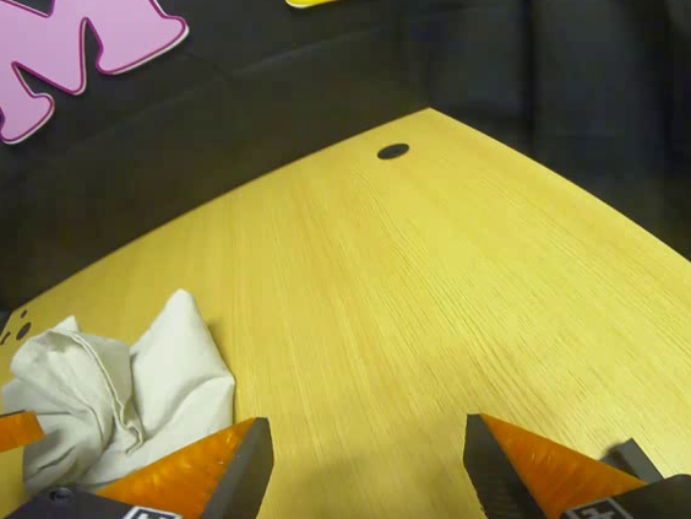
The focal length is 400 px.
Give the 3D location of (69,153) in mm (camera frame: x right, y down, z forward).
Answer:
(-463, -199, 519)

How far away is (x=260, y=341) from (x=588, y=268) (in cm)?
32.8

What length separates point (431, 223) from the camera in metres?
0.435

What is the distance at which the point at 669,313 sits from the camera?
0.238m

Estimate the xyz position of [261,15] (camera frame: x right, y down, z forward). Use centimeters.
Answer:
(-12.6, -40.7, 46.8)

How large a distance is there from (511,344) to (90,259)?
786mm

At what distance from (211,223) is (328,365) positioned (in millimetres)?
414

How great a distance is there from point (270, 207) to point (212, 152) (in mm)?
167

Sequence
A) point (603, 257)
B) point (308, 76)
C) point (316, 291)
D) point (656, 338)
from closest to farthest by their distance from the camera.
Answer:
point (656, 338) < point (603, 257) < point (316, 291) < point (308, 76)

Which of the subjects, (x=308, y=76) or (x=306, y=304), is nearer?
(x=306, y=304)

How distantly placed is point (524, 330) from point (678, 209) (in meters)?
0.544

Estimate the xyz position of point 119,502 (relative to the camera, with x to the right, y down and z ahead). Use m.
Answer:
(-0.059, 0.071, 0.070)

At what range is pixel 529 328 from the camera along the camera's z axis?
0.287 metres

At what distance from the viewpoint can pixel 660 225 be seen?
57.4 centimetres

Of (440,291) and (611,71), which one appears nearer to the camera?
(440,291)

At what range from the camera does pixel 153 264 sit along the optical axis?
2.011 ft

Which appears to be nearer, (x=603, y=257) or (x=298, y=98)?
(x=603, y=257)

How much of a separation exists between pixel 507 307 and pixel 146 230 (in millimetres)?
665

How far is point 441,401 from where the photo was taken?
0.881 ft

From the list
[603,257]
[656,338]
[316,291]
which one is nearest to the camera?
[656,338]

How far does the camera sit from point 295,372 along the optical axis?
0.340 m

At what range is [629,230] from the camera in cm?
31.8

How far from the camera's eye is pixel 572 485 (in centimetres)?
8.2
